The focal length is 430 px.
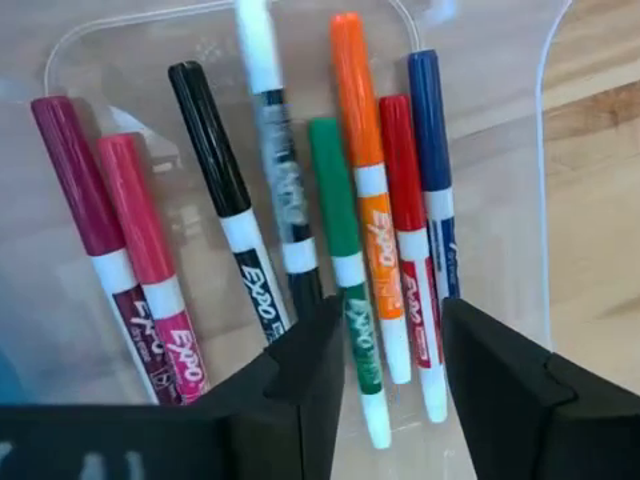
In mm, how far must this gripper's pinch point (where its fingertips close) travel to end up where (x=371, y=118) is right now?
69

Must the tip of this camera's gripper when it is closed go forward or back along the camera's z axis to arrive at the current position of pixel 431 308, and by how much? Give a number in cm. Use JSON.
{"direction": "forward", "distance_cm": 5.7}

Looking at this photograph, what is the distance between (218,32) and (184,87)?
0.91 inches

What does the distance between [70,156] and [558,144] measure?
0.17 m

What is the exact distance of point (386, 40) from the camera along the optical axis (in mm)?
146

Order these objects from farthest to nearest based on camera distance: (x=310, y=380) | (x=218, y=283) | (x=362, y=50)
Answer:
(x=218, y=283), (x=362, y=50), (x=310, y=380)

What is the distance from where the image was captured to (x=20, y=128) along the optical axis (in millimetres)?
139

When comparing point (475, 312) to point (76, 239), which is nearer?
point (475, 312)

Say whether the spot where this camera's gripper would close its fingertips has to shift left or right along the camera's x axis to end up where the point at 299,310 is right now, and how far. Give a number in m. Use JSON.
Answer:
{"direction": "left", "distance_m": 0.028}

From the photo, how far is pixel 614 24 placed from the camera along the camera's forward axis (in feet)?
0.51

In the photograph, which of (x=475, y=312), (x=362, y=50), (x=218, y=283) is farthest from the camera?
(x=218, y=283)

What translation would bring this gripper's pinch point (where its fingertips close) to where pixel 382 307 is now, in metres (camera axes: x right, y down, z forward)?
(0.003, 0.006, 0.057)

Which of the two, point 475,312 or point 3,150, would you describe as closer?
point 475,312

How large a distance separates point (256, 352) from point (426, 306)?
69 mm

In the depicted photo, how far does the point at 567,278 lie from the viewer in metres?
0.19

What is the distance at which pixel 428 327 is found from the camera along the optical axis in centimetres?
16.7

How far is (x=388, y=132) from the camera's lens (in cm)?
14.4

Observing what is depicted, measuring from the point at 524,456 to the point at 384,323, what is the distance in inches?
4.11

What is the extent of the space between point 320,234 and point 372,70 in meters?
0.06

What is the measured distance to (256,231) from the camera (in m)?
0.15

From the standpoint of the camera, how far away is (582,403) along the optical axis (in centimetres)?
5.5

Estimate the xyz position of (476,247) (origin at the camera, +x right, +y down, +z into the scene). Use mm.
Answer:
(66, 3, 177)

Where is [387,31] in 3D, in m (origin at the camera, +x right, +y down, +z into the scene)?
(0.023, -0.071, 0.145)

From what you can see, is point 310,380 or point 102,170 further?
point 102,170

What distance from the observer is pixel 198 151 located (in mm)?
136

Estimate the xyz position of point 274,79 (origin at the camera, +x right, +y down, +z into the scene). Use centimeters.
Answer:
(-1.4, -4.8, 13.2)

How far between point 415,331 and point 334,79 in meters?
0.10
